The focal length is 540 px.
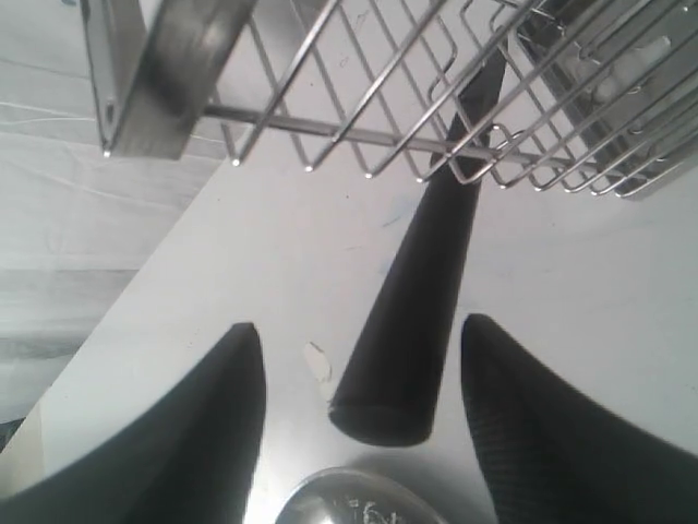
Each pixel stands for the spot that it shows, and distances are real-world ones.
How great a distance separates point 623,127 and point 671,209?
3.8cm

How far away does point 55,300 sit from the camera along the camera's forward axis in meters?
0.958

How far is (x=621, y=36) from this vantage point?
238 mm

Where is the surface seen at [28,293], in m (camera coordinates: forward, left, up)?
(0.907, 0.532, -0.091)

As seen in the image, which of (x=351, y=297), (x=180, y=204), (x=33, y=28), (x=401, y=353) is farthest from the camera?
(x=180, y=204)

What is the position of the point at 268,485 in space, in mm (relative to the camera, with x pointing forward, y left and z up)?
(386, 56, -176)

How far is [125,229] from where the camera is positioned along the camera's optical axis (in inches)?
32.06

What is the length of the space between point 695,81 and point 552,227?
0.265 ft

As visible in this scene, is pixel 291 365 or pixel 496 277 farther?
pixel 291 365

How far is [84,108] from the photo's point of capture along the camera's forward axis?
1.872 feet

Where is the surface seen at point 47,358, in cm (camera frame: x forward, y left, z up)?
(120.5, 66.6, -26.7)

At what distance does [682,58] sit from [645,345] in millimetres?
116

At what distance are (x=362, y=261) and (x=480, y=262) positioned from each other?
8.9 centimetres

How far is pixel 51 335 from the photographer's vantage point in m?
1.095

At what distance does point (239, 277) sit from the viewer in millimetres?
457

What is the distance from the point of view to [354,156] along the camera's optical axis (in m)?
0.363

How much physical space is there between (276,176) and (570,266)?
10.12 inches

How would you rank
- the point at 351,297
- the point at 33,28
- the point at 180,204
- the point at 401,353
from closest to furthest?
1. the point at 401,353
2. the point at 351,297
3. the point at 33,28
4. the point at 180,204

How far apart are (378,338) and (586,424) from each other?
0.052 m

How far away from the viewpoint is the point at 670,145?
219 mm

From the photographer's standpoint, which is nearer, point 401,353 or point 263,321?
point 401,353

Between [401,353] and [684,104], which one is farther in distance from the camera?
[684,104]

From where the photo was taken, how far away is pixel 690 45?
0.215 metres
